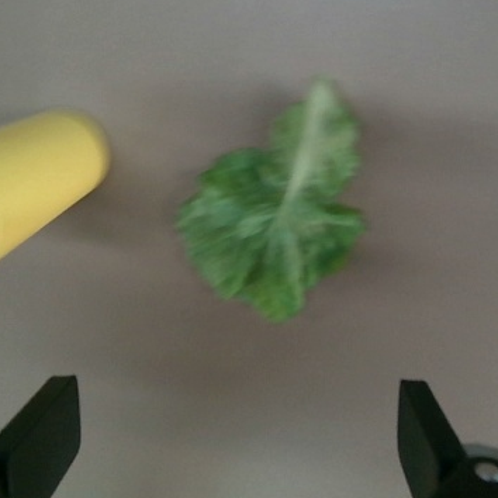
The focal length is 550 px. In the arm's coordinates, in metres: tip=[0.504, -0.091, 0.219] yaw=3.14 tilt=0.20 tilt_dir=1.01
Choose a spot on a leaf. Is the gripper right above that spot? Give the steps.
Leaf: pixel (265, 228)
Going straight down, the gripper lands at: (289, 206)
Gap right in the picture ≈ -0.016 m
Gap up in the picture ≈ -0.017 m
Picture right, in the arm's axes = (cos(yaw), sin(yaw)) = (cos(3.14), sin(3.14)) = (-1.000, 0.002)
Picture up, in the arm's axes = (-sin(yaw), cos(yaw)) = (-0.002, -1.000)
Move = gap right * picture right + gap up * picture up = -0.016 * (-1.000, 0.002) + (-0.017) * (-0.002, -1.000) = (0.016, 0.017) m
Goal = tip + move = (0.504, -0.091) + (0.016, 0.017) = (0.520, -0.074) m
Distance to move = sqrt(0.016^2 + 0.017^2) = 0.023 m
Lined up (within 0.02 m)? 0.023 >= 0.02, so no
